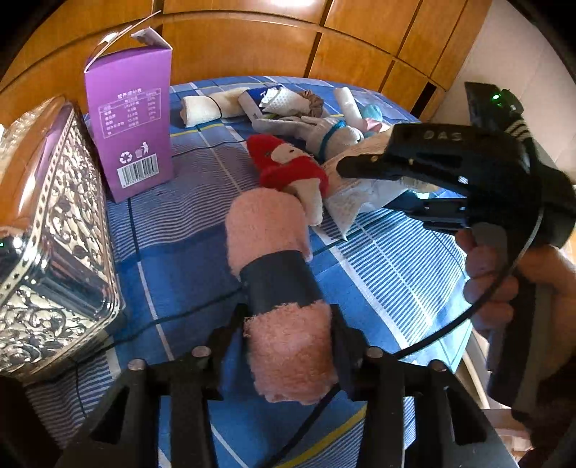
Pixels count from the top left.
Query: How far is the blue checked bedsheet at pixel x=396, y=274 from where the picture was taken in m? Answer in JSON.
Result: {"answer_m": 0.172}
Query: Which one is deeper in the image, the point at x=153, y=94 or the point at x=148, y=169? Answer in JSON.
Result: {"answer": "point at x=148, y=169"}
Query: How much distance separates the camera from the point at x=244, y=235 in m? Answer in JSON.
Result: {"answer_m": 0.119}
Query: Give the depth of the point at x=237, y=207 relative to the camera. In m, please. Answer in JSON.
Result: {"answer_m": 0.128}
Query: Checking: how far is the point at x=279, y=251 from my camera right now in m? Answer in JSON.
Result: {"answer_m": 0.113}
Query: the camera and the point at x=280, y=260 less than 0.06 m apart? Answer in JSON.
Result: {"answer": false}
